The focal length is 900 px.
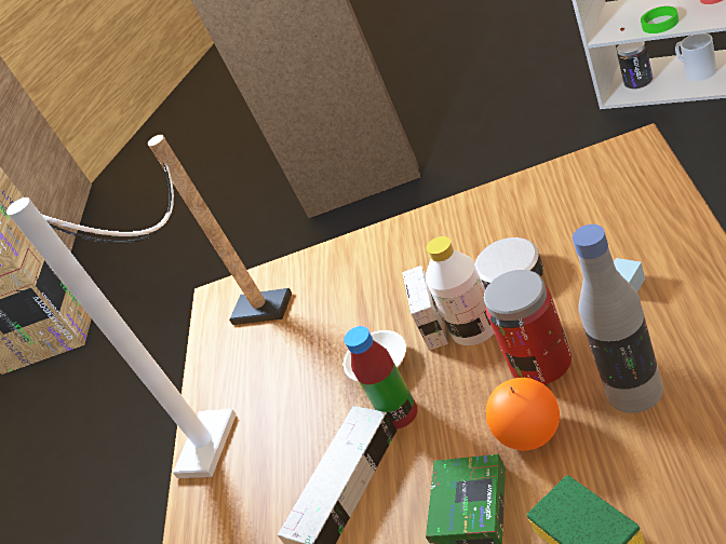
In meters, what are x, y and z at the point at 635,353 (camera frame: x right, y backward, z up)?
(0.274, -0.902, -0.082)

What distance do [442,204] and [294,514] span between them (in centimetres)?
56.4

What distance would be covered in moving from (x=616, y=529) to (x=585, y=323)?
0.651 feet

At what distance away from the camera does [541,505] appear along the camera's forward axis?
2.888 ft

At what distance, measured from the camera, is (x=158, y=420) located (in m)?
2.25

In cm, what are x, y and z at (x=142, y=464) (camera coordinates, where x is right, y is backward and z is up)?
(-53.3, -215.8, -46.6)

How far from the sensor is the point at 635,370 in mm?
916

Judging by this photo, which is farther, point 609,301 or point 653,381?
point 653,381

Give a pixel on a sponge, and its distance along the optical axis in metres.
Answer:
(580, 518), 0.854 metres

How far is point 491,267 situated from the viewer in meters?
1.16

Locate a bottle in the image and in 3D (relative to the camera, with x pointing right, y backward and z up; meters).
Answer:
(380, 377), at (0.020, -1.011, -0.119)

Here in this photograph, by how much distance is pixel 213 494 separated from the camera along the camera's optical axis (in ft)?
3.61

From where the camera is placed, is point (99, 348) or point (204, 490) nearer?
point (204, 490)

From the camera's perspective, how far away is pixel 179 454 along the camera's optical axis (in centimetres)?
117.5

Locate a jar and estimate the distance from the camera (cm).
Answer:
(527,326), 96.6 cm

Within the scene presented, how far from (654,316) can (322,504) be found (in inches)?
17.23

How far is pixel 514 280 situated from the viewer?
99.1 centimetres

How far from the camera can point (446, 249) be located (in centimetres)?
104.6

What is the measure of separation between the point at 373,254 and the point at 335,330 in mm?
154

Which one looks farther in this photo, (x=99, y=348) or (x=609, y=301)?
(x=99, y=348)
